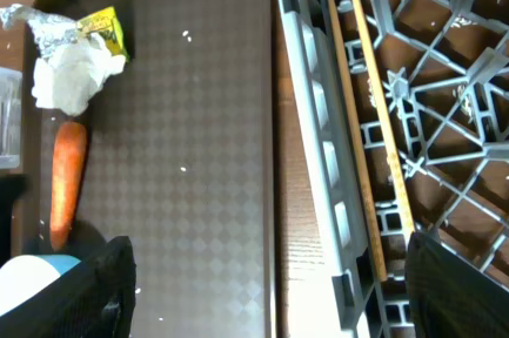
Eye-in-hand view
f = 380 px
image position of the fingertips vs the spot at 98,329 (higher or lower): higher
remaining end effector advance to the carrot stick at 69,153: 26.7 cm
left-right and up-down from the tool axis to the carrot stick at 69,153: left: 20.9 cm / down: 11.3 cm
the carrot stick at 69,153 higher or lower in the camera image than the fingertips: higher
